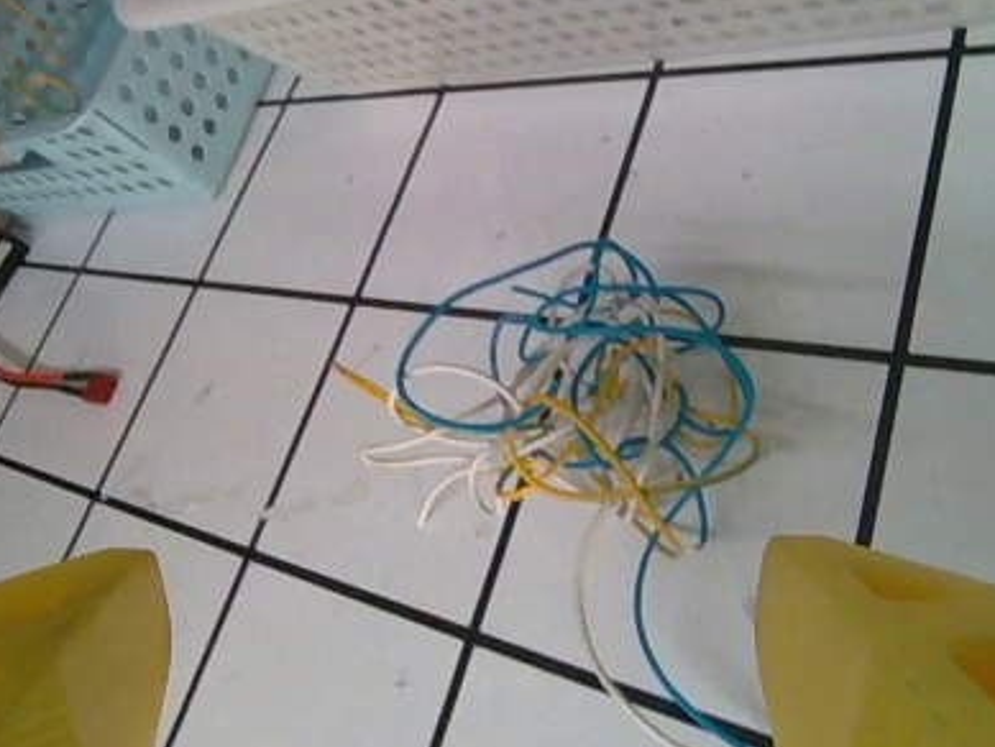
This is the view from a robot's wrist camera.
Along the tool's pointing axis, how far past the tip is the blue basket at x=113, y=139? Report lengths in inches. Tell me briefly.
About 13in, forward only.
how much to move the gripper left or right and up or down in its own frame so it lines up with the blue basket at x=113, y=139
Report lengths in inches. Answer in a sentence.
It's 6in to the left and 4in down in the gripper's frame.
